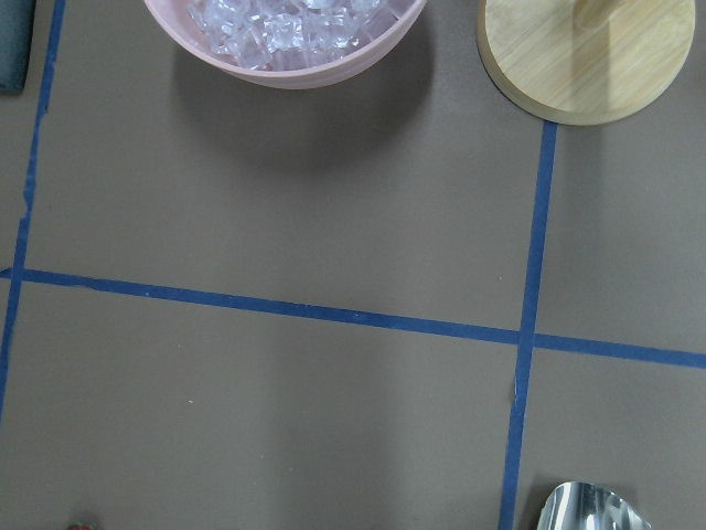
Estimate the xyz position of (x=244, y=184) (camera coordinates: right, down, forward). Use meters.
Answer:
(-0.085, -0.061, 0.396)

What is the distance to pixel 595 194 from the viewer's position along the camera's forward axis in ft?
1.21

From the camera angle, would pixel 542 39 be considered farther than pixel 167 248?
No

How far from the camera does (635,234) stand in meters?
0.36

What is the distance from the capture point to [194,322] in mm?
395

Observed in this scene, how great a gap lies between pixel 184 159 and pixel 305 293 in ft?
0.47

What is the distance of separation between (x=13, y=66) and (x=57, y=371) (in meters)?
0.25

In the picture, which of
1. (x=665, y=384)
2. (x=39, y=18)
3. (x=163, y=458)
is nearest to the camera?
(x=665, y=384)

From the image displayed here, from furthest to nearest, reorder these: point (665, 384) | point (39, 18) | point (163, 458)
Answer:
point (39, 18)
point (163, 458)
point (665, 384)

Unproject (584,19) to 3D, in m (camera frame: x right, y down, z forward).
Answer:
(0.161, -0.171, 0.357)

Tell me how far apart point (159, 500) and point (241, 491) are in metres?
0.07

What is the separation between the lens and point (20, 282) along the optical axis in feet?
1.35

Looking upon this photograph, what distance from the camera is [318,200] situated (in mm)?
389

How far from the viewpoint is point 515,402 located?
366mm

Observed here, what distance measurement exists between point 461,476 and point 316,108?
0.965 ft

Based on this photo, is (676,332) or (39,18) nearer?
(676,332)

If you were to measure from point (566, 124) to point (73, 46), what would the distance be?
39.6cm

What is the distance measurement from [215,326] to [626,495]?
320mm

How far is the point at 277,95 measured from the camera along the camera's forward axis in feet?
1.30

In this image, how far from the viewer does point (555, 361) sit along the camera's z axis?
0.36m

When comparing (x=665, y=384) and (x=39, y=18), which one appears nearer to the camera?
(x=665, y=384)

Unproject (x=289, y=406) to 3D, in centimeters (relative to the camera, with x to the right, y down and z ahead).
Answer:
(-4.9, 10.8, 38.4)

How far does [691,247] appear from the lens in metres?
0.36
